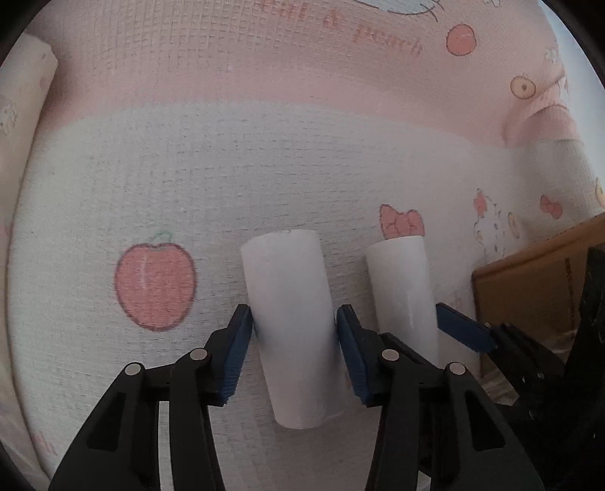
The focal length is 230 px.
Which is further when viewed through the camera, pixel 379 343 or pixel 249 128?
pixel 249 128

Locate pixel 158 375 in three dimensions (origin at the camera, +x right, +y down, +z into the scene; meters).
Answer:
(-0.051, 0.044, 0.064)

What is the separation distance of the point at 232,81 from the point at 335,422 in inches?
11.72

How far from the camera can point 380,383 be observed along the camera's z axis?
0.065 metres

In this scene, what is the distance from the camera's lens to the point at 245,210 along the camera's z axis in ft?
0.489

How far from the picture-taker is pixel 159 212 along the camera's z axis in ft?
0.425

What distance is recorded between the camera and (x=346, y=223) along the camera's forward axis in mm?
173

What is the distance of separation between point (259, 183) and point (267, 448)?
0.603 ft

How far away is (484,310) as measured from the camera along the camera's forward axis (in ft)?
0.629

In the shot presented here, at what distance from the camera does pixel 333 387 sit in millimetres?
98

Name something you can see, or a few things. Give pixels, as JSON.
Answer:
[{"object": "cardboard box", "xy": [529, 295]}]

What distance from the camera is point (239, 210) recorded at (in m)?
0.148

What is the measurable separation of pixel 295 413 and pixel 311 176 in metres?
0.159

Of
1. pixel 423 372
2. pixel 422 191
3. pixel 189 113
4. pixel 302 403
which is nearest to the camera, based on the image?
pixel 423 372

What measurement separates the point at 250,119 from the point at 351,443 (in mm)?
272

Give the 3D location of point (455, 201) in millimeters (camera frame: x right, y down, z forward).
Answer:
(187, -62, 231)

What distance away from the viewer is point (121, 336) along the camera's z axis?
104 millimetres

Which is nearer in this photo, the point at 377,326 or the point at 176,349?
the point at 176,349
